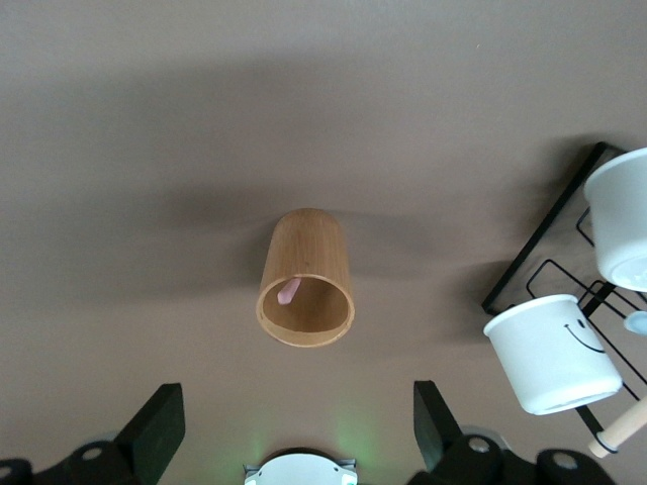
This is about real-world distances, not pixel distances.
- Now find how far pixel (230, 315) is from pixel (364, 68).
- approx. 324 millimeters
- Can you tell how far pixel (552, 209) is from the camera?
- approx. 422 millimeters
- is pixel (333, 364) closer than 220 millimeters to the camera
- no
- Estimate depth: pixel (171, 338).
- approx. 508 millimeters
- How far into the scene is pixel (230, 315), counting from the camera?
- approx. 491 millimeters
- What's the range from the camera to pixel (268, 55)?
- approx. 345 millimeters
- What's the z-distance of pixel (364, 68) from the camera?
- approx. 352 millimeters
- Find the depth of pixel (186, 146).
- approx. 384 millimeters
